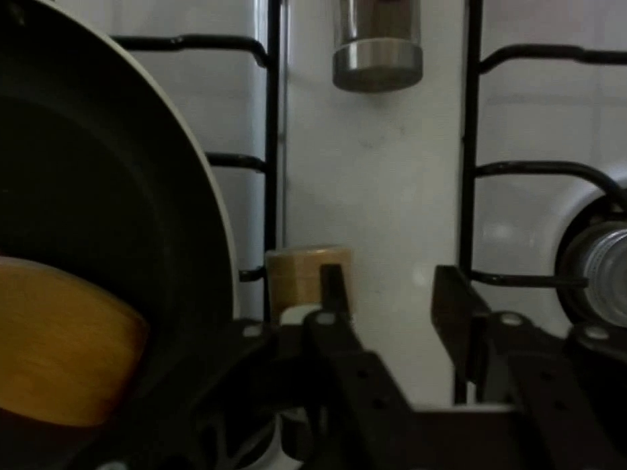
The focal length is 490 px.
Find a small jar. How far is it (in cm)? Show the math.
Position in the image: (378, 62)
Edge pixels: (335, 46), (419, 46)
Size in pixels = 419 − 335 = 84 px
True size ≈ 4.0 cm
Depth = focal length × true size / size in pixels = 490 × 4.0 / 84 = 23.3 cm
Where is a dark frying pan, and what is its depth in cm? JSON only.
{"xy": [34, 159], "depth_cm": 23.5}
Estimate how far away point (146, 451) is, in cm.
8.3
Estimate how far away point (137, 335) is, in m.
0.241
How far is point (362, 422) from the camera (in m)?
0.083
